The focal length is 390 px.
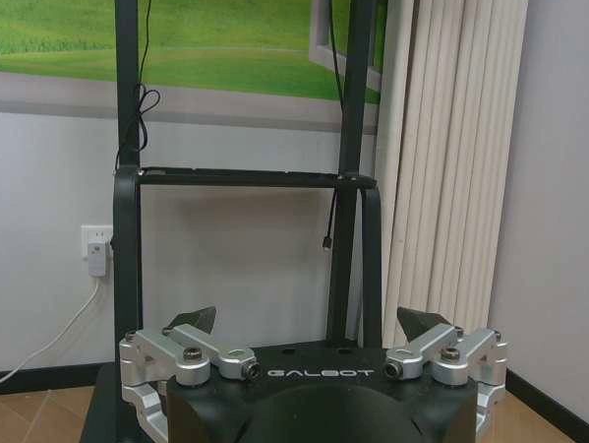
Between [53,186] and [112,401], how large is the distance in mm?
509

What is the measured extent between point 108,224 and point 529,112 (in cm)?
113.6

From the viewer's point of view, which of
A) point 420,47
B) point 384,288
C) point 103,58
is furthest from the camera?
point 384,288

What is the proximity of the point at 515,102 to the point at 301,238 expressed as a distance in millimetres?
710

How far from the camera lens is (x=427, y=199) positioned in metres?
1.022

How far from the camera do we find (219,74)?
0.943 m

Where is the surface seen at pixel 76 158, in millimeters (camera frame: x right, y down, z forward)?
(-513, -149, 891)

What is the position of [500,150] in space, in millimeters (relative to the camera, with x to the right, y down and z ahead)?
(563, -195, 1054)

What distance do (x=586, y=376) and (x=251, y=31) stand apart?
45.31 inches

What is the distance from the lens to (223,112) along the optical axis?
0.967m

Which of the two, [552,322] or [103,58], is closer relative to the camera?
[103,58]

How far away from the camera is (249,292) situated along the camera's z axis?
3.571ft

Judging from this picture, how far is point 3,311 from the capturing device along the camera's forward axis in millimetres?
915

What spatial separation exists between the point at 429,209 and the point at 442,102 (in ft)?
0.900

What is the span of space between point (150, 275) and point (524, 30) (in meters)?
1.163

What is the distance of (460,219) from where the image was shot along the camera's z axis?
3.480ft

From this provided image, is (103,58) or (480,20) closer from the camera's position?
(103,58)

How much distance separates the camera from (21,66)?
2.689 ft

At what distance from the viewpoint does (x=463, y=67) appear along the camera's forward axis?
0.980 metres

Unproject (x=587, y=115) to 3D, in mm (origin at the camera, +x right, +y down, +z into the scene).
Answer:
(680, -246, 899)

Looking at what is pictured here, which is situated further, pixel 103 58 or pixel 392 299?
pixel 392 299

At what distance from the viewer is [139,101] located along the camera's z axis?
2.599ft

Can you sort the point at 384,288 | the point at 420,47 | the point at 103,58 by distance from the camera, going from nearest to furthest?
the point at 103,58
the point at 420,47
the point at 384,288
